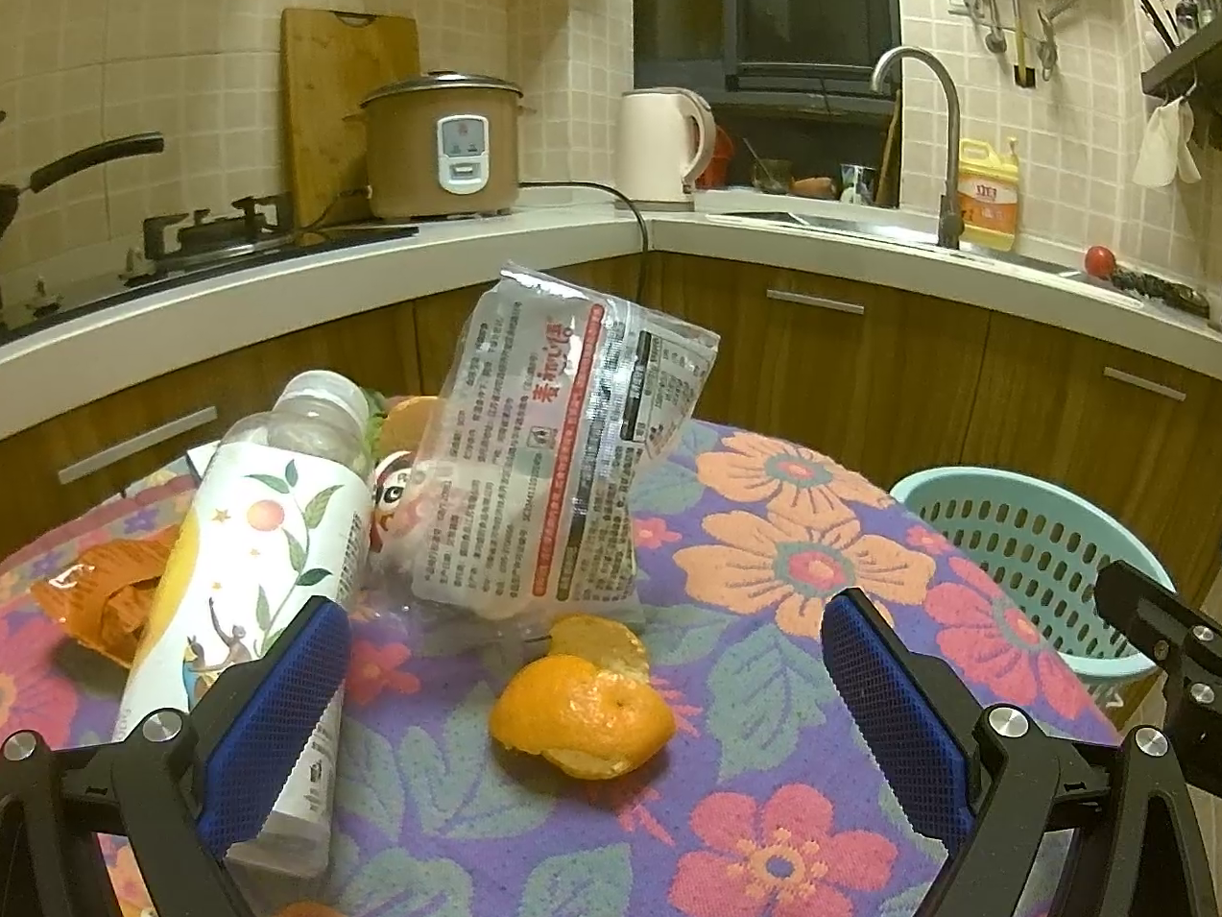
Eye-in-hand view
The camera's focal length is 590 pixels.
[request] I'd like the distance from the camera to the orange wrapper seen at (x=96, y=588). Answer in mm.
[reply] about 185 mm
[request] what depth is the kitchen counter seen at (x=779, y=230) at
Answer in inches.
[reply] about 30.1 in
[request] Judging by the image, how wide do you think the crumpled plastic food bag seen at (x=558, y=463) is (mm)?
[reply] about 70 mm
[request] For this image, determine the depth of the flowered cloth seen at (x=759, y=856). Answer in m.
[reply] about 0.138 m
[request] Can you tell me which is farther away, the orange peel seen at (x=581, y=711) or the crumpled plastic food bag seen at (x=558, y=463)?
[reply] the crumpled plastic food bag
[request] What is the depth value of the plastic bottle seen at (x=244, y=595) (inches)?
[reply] about 5.3 in
